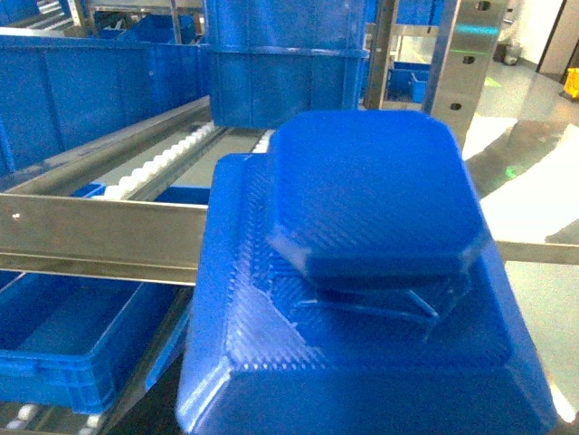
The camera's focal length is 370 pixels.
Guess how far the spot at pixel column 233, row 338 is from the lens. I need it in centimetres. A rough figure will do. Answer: Approximately 6 cm
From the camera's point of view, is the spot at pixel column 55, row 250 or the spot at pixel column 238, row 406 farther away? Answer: The spot at pixel column 55, row 250
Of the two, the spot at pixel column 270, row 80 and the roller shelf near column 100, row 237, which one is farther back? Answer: The spot at pixel column 270, row 80
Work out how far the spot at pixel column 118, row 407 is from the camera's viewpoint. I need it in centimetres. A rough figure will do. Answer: Approximately 76 cm
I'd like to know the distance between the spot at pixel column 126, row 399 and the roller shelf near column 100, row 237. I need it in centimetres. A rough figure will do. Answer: Approximately 55 cm
